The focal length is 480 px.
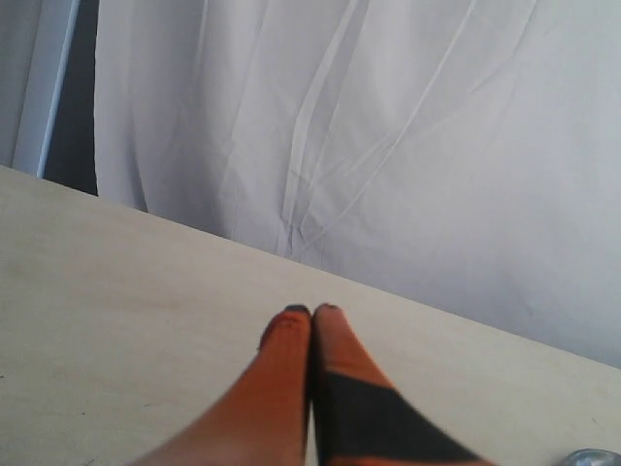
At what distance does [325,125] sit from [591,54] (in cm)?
42.6

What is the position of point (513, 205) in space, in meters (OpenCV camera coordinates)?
(0.356, -0.010, 0.835)

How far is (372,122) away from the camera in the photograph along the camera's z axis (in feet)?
2.590

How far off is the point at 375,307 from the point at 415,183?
0.818ft

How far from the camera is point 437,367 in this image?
23.38 inches

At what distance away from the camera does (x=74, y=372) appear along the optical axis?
38.3 centimetres

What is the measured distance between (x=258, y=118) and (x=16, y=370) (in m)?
0.521

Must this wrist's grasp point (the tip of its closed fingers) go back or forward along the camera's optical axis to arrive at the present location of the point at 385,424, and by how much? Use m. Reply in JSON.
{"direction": "back", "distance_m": 0.051}

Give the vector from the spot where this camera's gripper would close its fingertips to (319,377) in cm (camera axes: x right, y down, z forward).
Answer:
(0.0, 0.0, -2.7)

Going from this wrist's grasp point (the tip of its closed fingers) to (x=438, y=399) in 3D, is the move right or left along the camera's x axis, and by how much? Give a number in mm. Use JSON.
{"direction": "right", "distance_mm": 141}

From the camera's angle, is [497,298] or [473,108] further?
[497,298]

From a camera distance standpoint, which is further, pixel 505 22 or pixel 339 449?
pixel 505 22

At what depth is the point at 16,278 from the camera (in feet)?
1.515

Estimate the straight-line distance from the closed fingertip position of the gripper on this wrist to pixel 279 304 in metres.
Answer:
0.480

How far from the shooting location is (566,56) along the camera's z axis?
2.469ft

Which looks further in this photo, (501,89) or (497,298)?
(497,298)

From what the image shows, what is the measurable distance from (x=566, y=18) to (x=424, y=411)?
2.014 feet

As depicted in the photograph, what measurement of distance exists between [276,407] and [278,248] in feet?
2.598

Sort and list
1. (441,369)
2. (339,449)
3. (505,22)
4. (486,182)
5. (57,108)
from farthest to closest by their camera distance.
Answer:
(57,108)
(486,182)
(505,22)
(441,369)
(339,449)

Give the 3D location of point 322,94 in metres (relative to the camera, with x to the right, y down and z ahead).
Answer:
(0.022, -0.189, 0.776)

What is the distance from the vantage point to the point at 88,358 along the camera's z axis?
1.317 ft

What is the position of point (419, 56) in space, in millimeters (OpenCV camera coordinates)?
(174, -243, 755)

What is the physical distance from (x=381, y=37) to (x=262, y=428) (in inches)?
29.61

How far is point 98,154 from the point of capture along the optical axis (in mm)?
804

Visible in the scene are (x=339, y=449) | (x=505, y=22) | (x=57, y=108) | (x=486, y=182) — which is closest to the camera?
(x=339, y=449)

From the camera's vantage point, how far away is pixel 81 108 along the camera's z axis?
3.382ft

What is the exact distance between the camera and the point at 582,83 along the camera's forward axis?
0.766 m
